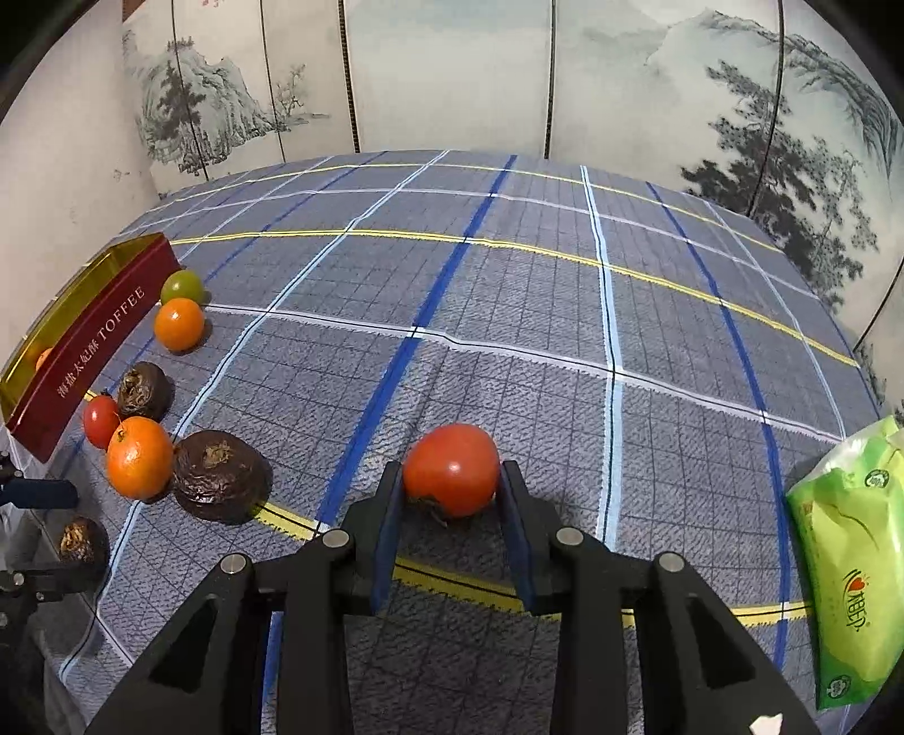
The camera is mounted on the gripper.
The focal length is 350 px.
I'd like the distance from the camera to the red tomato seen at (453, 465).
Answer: about 0.102 meters
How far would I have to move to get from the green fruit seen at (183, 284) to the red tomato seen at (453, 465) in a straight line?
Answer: about 0.230 meters
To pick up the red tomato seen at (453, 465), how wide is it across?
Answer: about 0.029 meters
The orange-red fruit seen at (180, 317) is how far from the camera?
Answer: about 0.165 meters
